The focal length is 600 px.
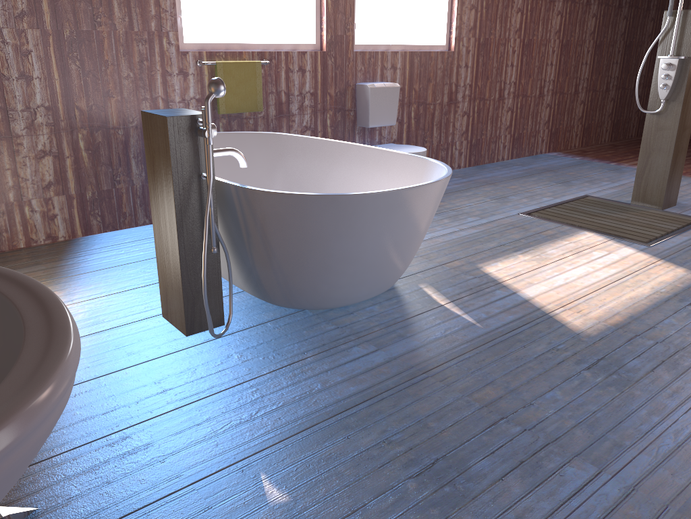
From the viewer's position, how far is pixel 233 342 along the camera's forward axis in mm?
2600

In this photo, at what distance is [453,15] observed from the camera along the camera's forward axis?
18.6 feet

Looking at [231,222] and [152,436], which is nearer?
[152,436]

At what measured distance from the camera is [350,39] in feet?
16.2

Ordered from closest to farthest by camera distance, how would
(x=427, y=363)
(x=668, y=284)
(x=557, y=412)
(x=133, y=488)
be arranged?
1. (x=133, y=488)
2. (x=557, y=412)
3. (x=427, y=363)
4. (x=668, y=284)

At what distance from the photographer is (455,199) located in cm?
503

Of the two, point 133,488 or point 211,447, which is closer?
point 133,488

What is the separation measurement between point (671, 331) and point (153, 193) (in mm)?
2415

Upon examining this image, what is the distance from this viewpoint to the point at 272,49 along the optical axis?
460cm

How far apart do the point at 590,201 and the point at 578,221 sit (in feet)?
2.27

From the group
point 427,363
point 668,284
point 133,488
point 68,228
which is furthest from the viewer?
point 68,228

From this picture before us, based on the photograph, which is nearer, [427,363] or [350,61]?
[427,363]

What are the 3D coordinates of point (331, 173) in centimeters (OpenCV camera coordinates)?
(-9, -54, 377)

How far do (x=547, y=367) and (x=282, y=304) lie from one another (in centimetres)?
123

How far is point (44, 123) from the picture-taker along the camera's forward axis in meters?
3.68

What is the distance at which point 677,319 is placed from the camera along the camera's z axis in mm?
2868

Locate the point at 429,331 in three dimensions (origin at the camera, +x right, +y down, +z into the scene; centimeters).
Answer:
(38, 33, 272)

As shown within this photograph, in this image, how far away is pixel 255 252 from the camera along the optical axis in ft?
8.90

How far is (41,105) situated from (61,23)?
0.50 meters

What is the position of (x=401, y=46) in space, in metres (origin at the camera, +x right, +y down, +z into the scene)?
(0.51, -1.92, 5.41)

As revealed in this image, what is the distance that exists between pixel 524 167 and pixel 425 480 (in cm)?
517

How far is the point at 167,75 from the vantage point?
407 centimetres

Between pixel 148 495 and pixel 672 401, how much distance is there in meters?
1.84
